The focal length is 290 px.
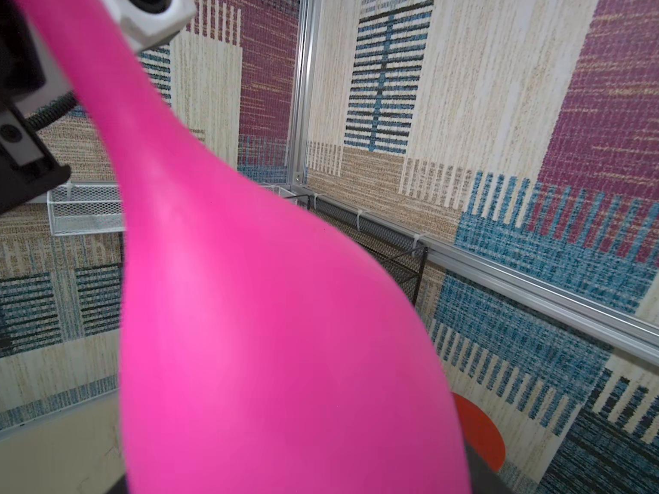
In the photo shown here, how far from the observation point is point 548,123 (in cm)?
38.1

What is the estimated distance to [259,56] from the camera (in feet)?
2.010

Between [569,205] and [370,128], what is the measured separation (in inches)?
13.27

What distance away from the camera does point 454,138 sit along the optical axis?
0.465m

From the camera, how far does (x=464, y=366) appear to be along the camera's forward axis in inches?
20.42

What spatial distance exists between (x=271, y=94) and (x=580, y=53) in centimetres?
53.3

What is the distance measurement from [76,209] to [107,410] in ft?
1.212

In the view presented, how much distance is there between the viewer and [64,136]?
17.37 inches

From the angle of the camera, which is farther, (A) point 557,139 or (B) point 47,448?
(B) point 47,448

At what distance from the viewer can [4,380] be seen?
49.0 centimetres

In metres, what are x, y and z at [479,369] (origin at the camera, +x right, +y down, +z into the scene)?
(0.245, 0.189, 0.501)

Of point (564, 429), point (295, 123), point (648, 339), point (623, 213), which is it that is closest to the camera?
point (648, 339)

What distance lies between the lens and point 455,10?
0.434 meters

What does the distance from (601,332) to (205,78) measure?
0.704 meters

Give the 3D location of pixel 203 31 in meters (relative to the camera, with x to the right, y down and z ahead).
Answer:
(-0.238, -0.379, 0.527)

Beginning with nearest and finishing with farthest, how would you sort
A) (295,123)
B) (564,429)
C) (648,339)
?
(648,339) < (564,429) < (295,123)

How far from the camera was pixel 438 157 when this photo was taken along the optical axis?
1.604 feet

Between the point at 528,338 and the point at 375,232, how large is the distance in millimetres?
276

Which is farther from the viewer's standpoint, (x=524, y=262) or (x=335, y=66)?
(x=335, y=66)

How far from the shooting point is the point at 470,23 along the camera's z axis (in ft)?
1.387

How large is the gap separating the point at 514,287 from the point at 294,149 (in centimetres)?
54.7

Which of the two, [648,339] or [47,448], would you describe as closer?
[648,339]

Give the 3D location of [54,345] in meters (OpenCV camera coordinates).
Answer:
(-0.536, 0.179, 0.526)
